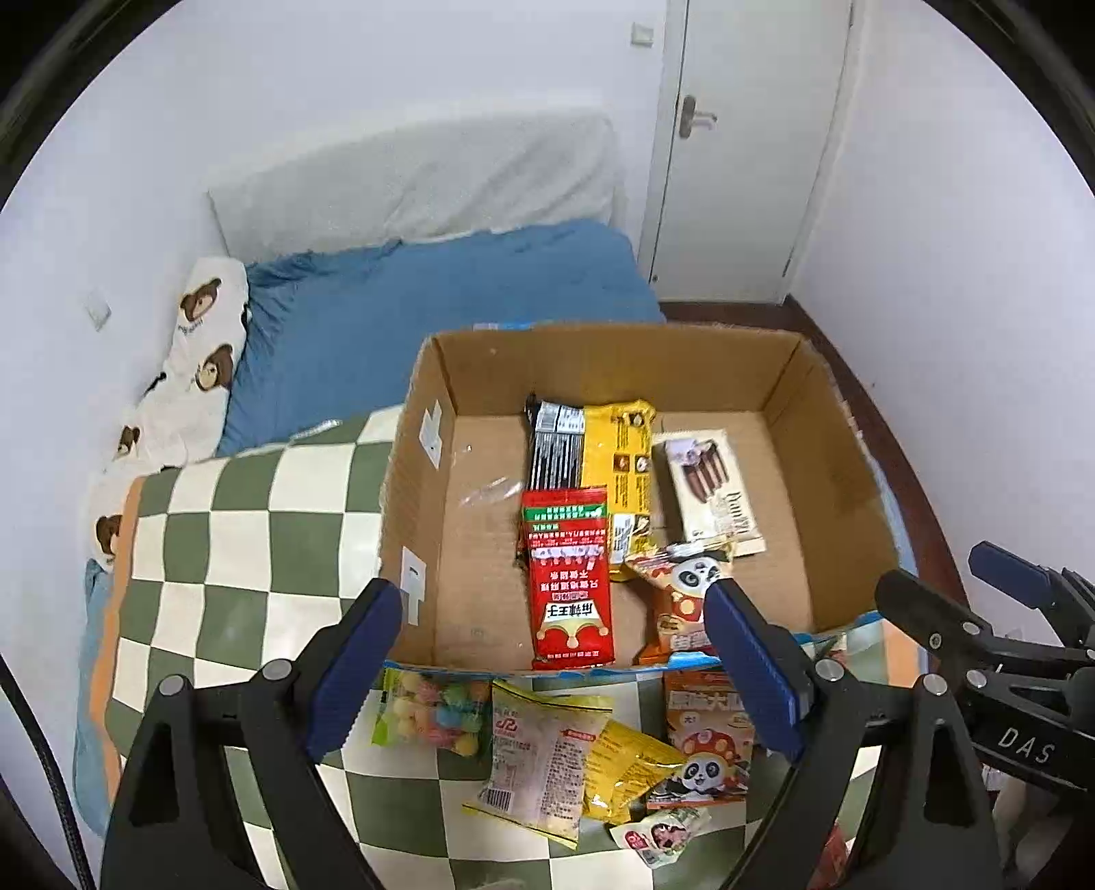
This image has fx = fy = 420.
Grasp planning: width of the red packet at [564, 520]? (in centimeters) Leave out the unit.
5.5
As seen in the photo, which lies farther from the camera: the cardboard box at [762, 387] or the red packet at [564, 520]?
cardboard box
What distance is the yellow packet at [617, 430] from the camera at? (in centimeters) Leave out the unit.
34.7
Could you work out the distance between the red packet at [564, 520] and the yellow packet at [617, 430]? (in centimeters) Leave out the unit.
9.8
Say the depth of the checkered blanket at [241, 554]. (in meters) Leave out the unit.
0.298
